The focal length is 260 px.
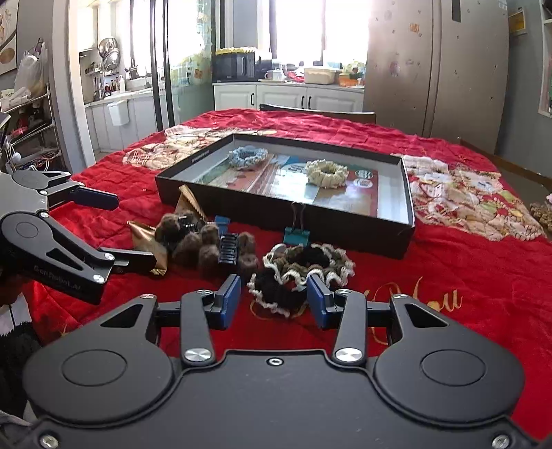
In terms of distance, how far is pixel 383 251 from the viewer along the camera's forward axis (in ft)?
0.798

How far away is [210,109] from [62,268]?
2.498 m

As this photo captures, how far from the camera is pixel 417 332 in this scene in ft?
0.197

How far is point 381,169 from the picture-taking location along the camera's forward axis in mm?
405

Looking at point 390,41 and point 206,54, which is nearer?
point 390,41

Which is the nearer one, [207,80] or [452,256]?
[452,256]

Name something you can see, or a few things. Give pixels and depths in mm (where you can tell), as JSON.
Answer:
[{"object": "small blue clip", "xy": [222, 221]}, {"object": "teal binder clip", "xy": [296, 231], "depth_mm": 265}]

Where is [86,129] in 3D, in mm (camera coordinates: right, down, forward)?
(-1144, -532, 1183)

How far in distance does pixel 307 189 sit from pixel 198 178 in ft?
0.549

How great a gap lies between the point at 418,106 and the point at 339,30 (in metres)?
1.191

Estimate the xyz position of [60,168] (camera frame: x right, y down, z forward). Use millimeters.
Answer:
(-1348, -307, 1178)

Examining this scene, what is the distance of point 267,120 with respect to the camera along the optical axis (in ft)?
2.356

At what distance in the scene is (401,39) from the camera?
1072 mm

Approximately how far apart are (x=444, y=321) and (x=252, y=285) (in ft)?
0.499

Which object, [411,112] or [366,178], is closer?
[366,178]

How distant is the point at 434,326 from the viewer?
0.067 m

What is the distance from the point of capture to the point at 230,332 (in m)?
0.179

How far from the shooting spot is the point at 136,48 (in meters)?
2.754
